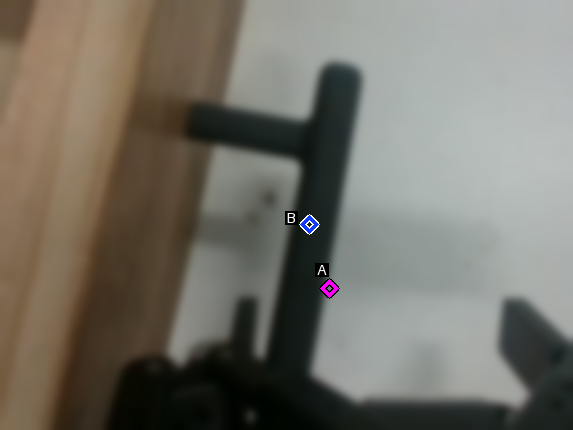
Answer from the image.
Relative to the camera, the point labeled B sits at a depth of 161 mm.
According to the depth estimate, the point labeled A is 242 mm from the camera.
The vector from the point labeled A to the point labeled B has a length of 87 mm.
